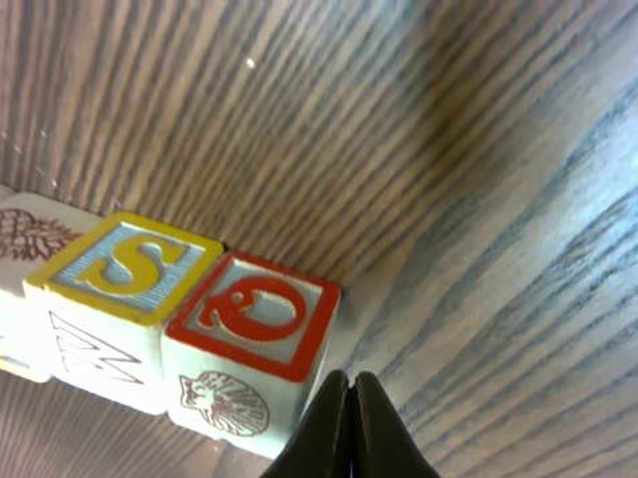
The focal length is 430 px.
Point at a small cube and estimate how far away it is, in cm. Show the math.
Pixel: (245, 333)
Endpoints: (211, 436), (273, 264)
Apparent span = √((273 − 211)² + (436 − 264)²) = 183 px
True span ≈ 4.0 cm
Depth = focal length × true span / apparent span = 430 × 4.0 / 183 = 9.4 cm
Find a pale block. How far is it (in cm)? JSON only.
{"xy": [106, 292], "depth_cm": 8.9}
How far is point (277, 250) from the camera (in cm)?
10.3
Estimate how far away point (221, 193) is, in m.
0.098
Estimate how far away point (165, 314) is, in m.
0.088
